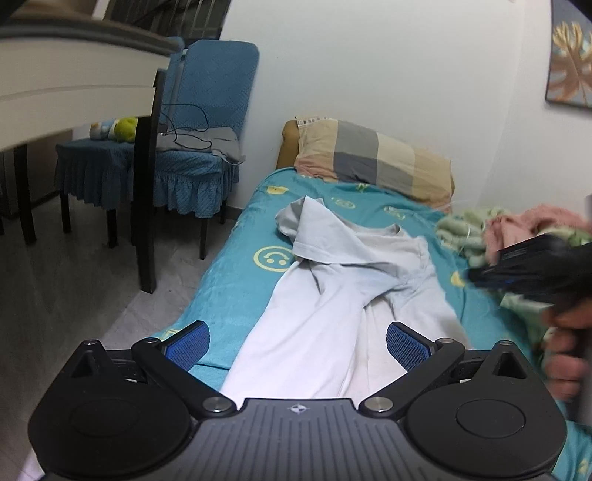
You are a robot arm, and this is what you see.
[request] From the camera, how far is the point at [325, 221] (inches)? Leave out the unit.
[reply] 16.6
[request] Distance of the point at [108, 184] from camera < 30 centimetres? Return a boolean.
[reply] False
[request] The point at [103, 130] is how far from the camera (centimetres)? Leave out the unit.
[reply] 85.4
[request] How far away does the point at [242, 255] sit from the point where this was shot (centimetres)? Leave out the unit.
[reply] 45.2
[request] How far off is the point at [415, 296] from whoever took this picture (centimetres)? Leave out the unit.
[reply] 40.3
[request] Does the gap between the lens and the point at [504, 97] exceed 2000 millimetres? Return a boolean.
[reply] False
